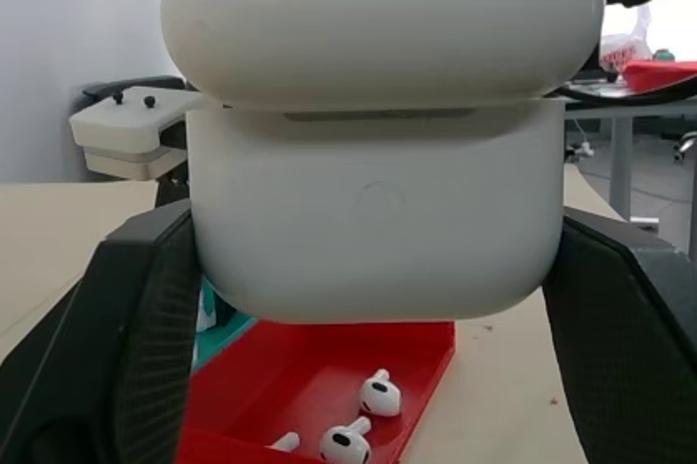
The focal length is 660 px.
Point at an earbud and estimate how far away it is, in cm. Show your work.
Pixel: (343, 446)
Opposite edges: (320, 445), (368, 445)
Apparent span = 368 - 320 = 48 px
Real span: about 2.0 cm
Depth = focal length * real span / apparent span = 660 * 2.0 / 48 = 27.5 cm
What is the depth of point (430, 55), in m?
0.074
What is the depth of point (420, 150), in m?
0.085
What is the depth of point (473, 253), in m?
0.085
